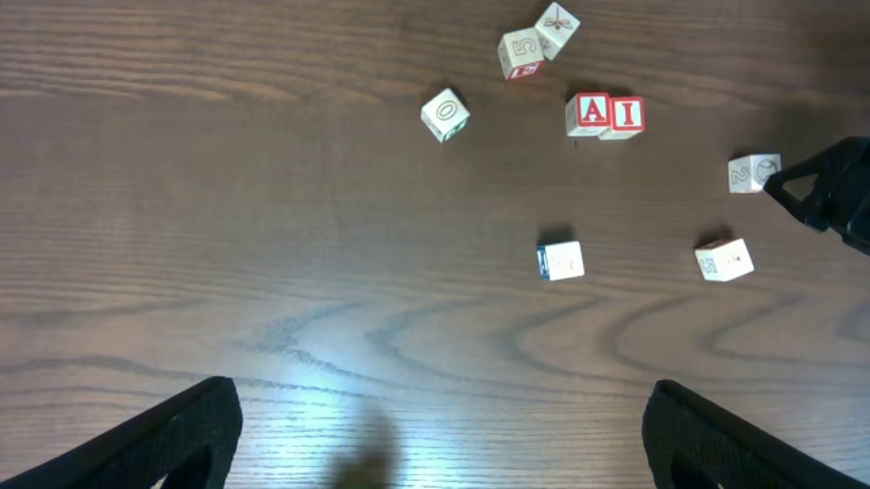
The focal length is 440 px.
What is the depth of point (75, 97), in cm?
38.8
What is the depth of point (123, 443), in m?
0.064
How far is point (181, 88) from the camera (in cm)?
39.3
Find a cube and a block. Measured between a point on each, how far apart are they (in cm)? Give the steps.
Cube: pixel (751, 169), depth ≈ 39.7 cm
Block: pixel (445, 114), depth ≈ 37.6 cm
Offset in the image plane ≈ 28.1 cm
Depth offset = 39.7 - 37.6 = 2.1 cm
Straight-line distance = √(offset in the image plane² + depth offset²) = √(28.1² + 2.1²) = 28.2 cm
